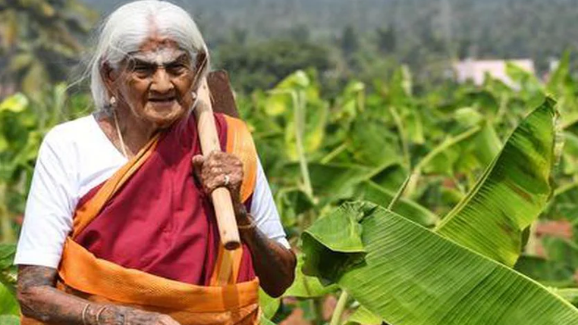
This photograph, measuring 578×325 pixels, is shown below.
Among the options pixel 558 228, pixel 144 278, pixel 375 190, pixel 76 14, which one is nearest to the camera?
pixel 144 278

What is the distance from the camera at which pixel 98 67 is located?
3.34m

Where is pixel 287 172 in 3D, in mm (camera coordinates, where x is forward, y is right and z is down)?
(9645, -12, 61)

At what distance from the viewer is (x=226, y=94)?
3824 millimetres

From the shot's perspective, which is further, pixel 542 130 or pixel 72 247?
pixel 542 130

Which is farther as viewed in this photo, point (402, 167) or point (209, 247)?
point (402, 167)

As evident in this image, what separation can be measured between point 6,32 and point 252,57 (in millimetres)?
11146

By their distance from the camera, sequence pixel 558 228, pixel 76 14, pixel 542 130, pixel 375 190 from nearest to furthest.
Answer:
pixel 542 130 < pixel 375 190 < pixel 558 228 < pixel 76 14

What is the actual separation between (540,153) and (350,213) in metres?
0.88

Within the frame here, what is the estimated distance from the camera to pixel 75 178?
3243mm

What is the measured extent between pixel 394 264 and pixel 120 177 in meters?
0.84

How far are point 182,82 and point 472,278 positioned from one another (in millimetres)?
983

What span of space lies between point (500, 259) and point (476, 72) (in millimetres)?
75539

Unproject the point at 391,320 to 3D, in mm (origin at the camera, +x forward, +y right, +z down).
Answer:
(3853, 253, 391)

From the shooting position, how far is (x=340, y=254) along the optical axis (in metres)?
3.77

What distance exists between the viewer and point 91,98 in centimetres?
357

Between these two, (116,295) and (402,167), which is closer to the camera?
(116,295)

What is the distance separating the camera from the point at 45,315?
3215mm

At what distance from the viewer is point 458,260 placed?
3816 millimetres

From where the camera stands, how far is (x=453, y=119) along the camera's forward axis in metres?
15.3

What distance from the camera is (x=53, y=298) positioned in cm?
320

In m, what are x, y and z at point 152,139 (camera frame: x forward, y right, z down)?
(3.29, -0.29, -0.05)

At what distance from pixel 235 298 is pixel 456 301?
74 centimetres
